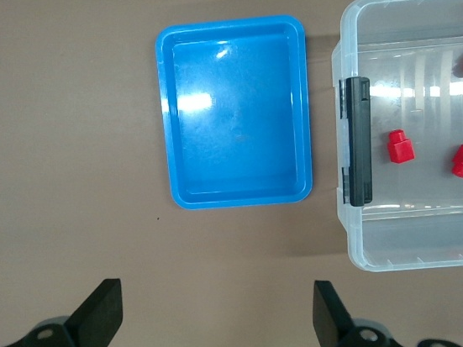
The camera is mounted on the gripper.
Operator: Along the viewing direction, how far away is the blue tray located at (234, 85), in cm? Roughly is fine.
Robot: ~61 centimeters.
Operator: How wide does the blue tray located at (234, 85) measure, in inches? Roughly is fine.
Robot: ~10 inches.
